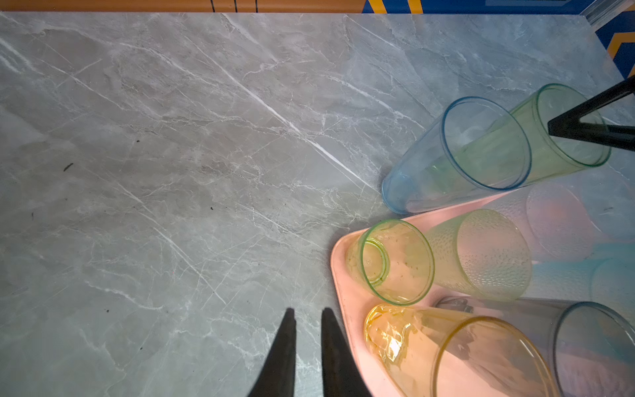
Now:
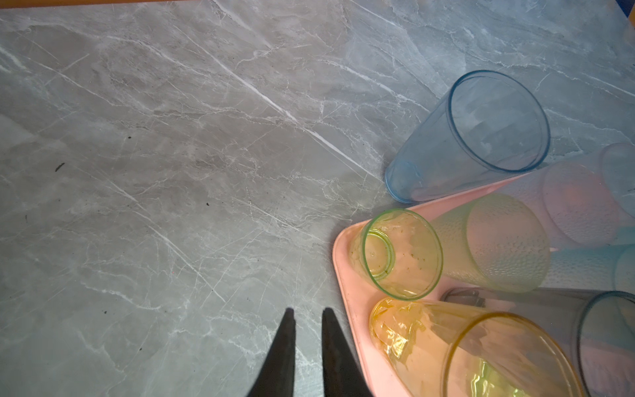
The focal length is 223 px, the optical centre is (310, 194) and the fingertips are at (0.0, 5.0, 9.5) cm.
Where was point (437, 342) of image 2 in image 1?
[428, 343]
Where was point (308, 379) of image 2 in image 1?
[304, 381]
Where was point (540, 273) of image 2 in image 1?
[523, 284]
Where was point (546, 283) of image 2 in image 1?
[529, 293]
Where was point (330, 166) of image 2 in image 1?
[330, 176]
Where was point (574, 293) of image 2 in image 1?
[553, 303]
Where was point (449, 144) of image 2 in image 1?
[442, 161]
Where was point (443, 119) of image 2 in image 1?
[438, 138]
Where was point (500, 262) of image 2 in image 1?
[487, 273]
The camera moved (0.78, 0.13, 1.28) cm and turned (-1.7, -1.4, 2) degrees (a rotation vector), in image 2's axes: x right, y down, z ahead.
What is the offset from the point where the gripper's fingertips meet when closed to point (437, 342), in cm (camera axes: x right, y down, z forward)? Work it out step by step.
In image 1: (428, 343)
Lens distortion: small
Without the rotation = (428, 343) rotated by (1.7, 1.4, -2) degrees = (438, 331)
Parallax in y = 331 - 342 = -11 px
Pixels from centre = 331 - 194 = 137 px
Depth = (focal length * move down - pixels from centre * move ahead) / parallax = (223 * 0.13 - 137 * 1.28) / (-11) = (28.99 - 175.36) / (-11) = -146.37 / (-11) = 13.3 cm
Right of the camera ~ 7.6 cm
Down from the camera ~ 8.3 cm
Offset = (right, down, depth) - fingertips = (7.6, 8.3, 13.3) - (0.0, 5.0, 9.5) = (7.6, 3.3, 3.8) cm
Would the fingertips close on that exact spot? no
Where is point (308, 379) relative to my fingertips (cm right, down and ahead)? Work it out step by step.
In image 1: (304, 381)
Lens distortion: small
Without the rotation = (304, 381) rotated by (1.7, 1.4, -2) degrees = (316, 370)
Parallax in y = 370 - 379 = -9 px, too small to triangulate
Estimated depth ~ 23.3 cm
Right of the camera ~ -0.3 cm
Down from the camera ~ 18.1 cm
Offset = (right, down, depth) - fingertips = (-0.3, 18.1, 23.3) - (0.0, 5.0, 9.5) = (-0.3, 13.1, 13.8) cm
Would the fingertips close on that exact spot? no
